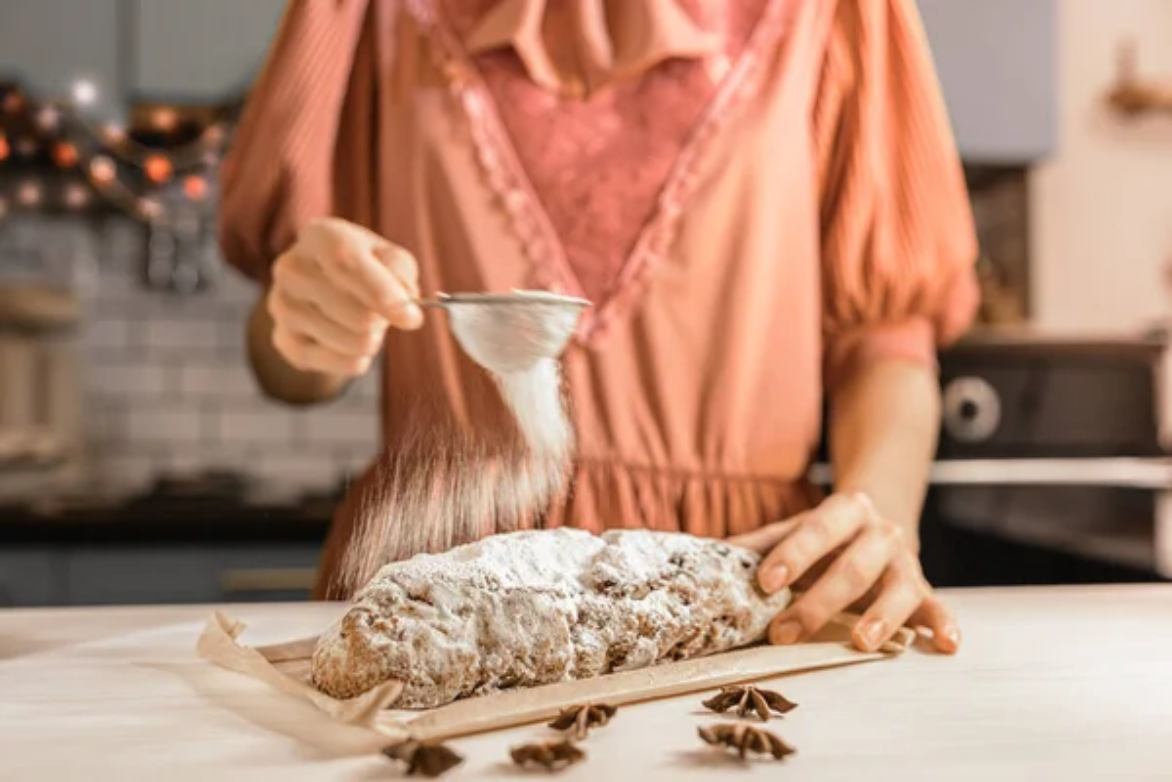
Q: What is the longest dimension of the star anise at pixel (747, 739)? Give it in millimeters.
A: It's about 40 millimetres long.
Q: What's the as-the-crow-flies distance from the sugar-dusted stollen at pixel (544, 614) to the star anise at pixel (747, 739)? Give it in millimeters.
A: 151 millimetres
